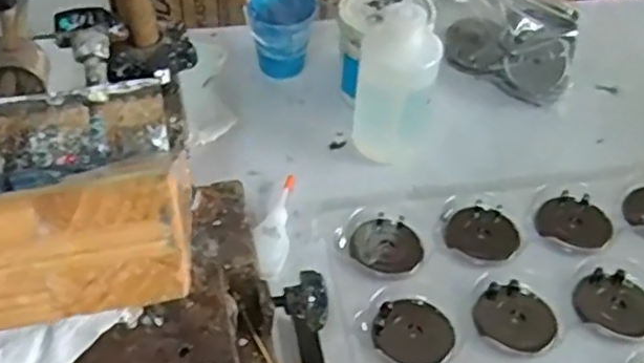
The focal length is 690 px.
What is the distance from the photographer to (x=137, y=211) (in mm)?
130

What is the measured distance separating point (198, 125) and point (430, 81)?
0.208m

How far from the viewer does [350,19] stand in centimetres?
59.4

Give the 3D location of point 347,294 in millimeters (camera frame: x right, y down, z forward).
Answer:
(18, 82, 505)

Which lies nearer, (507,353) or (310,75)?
(507,353)

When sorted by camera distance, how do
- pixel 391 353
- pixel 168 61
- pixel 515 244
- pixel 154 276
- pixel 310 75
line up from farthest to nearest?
pixel 310 75
pixel 515 244
pixel 391 353
pixel 168 61
pixel 154 276

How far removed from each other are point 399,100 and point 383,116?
0.021 m

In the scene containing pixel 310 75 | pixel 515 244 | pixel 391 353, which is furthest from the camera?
pixel 310 75

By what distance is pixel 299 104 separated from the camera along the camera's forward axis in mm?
651

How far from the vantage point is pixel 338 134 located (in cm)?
62.5

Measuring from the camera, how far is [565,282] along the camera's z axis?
512mm

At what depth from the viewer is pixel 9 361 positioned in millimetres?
376

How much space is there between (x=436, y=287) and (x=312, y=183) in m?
0.138

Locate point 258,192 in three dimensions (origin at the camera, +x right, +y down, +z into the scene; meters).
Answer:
(-0.053, 0.009, 0.575)

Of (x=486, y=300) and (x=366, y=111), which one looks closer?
(x=486, y=300)

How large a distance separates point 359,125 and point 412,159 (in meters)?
0.055

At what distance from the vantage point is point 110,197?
129mm

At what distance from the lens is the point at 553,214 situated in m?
0.565

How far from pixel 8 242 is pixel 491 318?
417mm

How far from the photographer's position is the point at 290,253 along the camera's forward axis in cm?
52.7

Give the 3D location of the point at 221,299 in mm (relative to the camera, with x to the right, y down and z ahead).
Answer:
(-61, 71, 415)

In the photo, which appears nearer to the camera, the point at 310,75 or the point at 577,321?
the point at 577,321

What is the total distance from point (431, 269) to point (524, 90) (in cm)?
22.2
